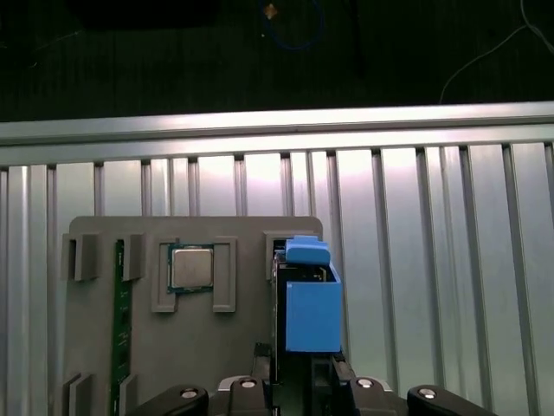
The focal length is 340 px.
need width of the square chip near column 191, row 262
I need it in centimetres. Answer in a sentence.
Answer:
The estimated width of the square chip near column 191, row 262 is 3.3 cm.
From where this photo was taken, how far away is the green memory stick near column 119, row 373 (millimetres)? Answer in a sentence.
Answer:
The green memory stick near column 119, row 373 lies at roughly 256 mm from the camera.
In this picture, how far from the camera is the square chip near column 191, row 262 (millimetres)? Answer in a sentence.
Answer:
The square chip near column 191, row 262 is at a depth of 272 mm.
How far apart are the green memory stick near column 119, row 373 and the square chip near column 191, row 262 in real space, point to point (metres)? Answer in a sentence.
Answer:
Going straight from the green memory stick near column 119, row 373 to the square chip near column 191, row 262 covers 0.098 m.
